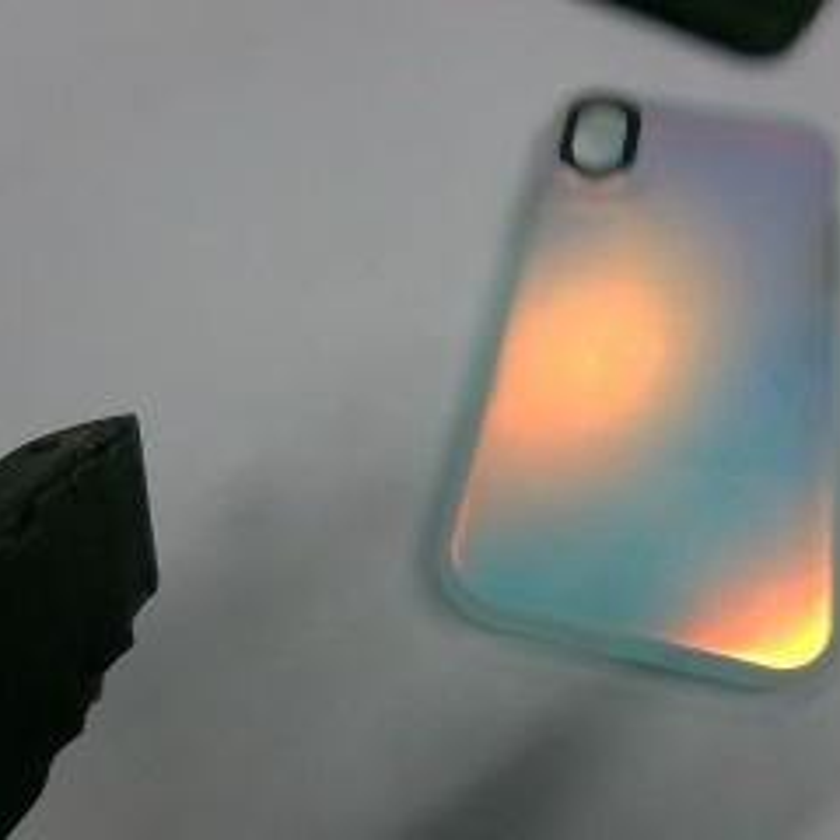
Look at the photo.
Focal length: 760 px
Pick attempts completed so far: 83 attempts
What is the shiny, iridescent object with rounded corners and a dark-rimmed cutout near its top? a phone case
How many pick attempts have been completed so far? 83 attempts
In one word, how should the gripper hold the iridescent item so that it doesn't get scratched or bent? Gently
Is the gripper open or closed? The gripper is open.
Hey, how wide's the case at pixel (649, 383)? 0.078m.
